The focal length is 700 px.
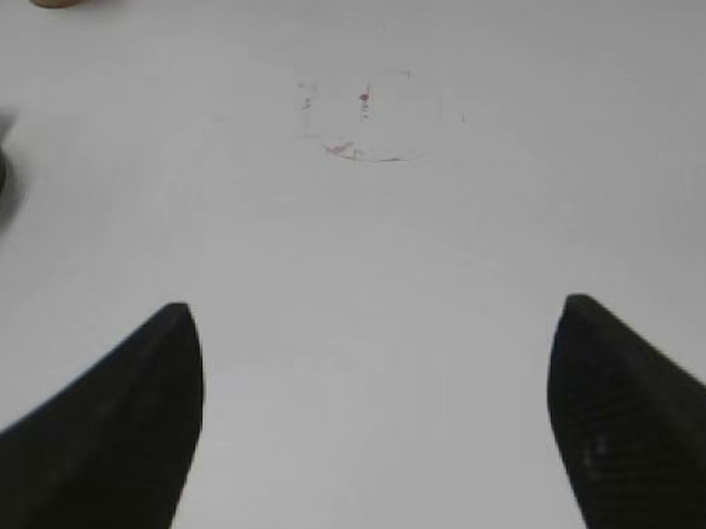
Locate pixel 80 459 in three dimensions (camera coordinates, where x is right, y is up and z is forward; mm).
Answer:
(-28, -20, 77)

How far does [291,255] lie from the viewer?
1.271ft

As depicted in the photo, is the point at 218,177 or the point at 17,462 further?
the point at 218,177

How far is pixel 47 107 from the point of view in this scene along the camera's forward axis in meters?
0.457

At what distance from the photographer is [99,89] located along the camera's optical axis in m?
0.467

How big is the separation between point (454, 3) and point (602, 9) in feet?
0.372

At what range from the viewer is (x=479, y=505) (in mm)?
311

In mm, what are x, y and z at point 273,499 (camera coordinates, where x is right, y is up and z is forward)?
(-34, -101, 315)

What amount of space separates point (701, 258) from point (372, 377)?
195mm

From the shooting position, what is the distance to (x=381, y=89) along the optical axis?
1.526 ft

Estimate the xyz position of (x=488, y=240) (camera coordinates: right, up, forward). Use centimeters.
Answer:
(7.6, 1.4, 39.1)

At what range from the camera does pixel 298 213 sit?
40.4 cm

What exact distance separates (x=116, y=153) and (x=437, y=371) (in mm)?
238

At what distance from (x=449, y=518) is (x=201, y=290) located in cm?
16.8

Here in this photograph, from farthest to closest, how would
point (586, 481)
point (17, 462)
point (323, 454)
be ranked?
1. point (323, 454)
2. point (586, 481)
3. point (17, 462)

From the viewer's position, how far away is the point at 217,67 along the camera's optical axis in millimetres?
478

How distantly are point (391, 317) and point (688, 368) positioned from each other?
14.8 centimetres

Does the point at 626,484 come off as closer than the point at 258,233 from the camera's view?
Yes

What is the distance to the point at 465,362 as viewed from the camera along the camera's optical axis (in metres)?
0.349

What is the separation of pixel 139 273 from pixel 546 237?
0.737ft

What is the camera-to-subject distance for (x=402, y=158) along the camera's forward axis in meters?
0.428

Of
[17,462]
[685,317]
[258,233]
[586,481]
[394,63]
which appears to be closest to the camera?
[17,462]

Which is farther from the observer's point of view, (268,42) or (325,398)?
(268,42)
